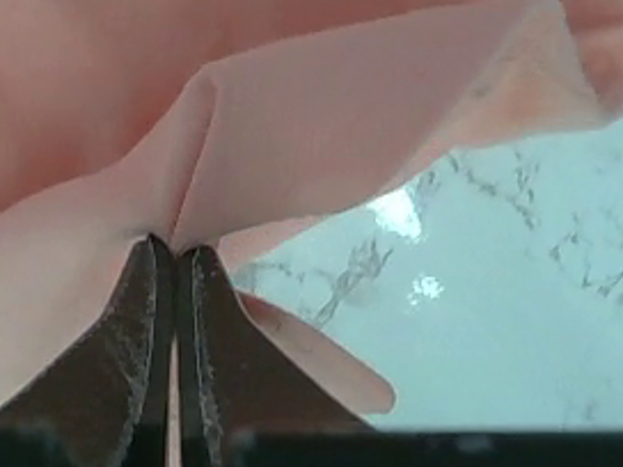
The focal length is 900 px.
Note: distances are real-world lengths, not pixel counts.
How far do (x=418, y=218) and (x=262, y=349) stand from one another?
227 mm

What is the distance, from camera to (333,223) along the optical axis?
0.318 meters

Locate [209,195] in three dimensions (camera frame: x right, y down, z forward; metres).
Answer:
(-0.018, -0.007, 0.154)

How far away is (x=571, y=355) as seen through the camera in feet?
1.138

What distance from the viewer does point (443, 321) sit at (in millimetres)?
336

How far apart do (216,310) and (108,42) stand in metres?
0.199

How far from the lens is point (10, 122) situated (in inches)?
11.52

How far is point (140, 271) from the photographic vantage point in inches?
5.05

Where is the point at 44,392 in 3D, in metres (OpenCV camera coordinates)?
(-0.026, 0.015, 0.086)

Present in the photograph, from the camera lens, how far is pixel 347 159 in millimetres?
183

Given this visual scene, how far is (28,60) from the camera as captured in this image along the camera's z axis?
287 millimetres

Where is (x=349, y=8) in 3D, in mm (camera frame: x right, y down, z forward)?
(12, -75, 296)

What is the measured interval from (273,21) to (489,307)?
0.129m

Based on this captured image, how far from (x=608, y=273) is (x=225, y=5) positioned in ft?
0.546

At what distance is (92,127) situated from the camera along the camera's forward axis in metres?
0.297

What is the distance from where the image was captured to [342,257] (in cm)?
32.4
